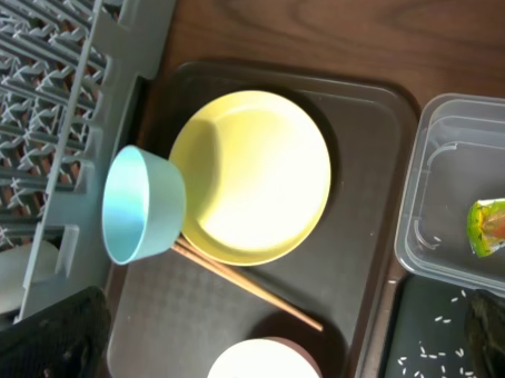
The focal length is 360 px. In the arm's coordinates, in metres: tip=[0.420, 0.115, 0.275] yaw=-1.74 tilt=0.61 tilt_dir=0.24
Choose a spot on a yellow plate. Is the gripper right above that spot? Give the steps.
Yellow plate: pixel (249, 150)
Where the gripper would land: (358, 256)
Error right in the picture ~ -0.117 m
Error up in the picture ~ 0.114 m
Picture right, in the arm's axes = (cos(yaw), sin(yaw)) = (cos(-1.74), sin(-1.74)) = (-0.168, -0.986)
Picture up, in the arm's axes = (-sin(yaw), cos(yaw)) = (0.986, -0.168)
Move = error right * picture right + error up * picture up = -0.117 * (-0.168, -0.986) + 0.114 * (0.986, -0.168) = (0.132, 0.096) m
Goal = tip + move = (0.420, 0.115) + (0.132, 0.096) = (0.552, 0.211) m
Length of the move = sqrt(0.132**2 + 0.096**2) = 0.163 m
Lined up (within 0.02 m)? 0.163 >= 0.02, so no
